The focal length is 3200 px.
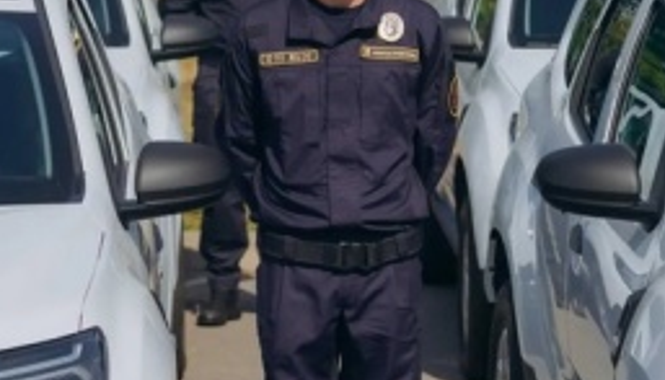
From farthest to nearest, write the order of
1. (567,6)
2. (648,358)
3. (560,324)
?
(567,6), (560,324), (648,358)

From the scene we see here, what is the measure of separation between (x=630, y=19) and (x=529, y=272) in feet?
2.74

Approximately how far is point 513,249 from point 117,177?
1799 mm

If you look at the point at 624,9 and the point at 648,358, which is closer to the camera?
the point at 648,358

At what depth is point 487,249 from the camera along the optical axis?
10373 mm

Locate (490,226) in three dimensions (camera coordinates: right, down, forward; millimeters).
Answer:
(503, 115, 10210)

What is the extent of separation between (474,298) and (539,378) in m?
2.72

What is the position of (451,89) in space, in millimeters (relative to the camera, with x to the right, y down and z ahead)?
(278, -236, 7493)

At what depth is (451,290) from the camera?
44.7 ft

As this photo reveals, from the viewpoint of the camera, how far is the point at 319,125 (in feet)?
23.8

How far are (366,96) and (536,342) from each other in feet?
4.71

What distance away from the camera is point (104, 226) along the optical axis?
6.85 m

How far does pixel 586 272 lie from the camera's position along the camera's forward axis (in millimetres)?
7694

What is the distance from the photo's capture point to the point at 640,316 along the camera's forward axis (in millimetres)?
6838

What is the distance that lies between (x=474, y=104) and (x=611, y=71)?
357 cm

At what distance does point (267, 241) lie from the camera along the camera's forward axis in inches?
290

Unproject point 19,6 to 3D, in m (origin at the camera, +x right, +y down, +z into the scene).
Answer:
(-0.74, -0.43, 7.58)

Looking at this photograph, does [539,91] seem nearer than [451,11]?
Yes

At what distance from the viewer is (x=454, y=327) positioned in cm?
1283

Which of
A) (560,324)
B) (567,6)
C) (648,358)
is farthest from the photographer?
(567,6)

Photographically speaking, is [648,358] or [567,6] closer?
[648,358]

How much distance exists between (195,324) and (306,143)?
572cm

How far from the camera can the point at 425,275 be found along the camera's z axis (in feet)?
44.4
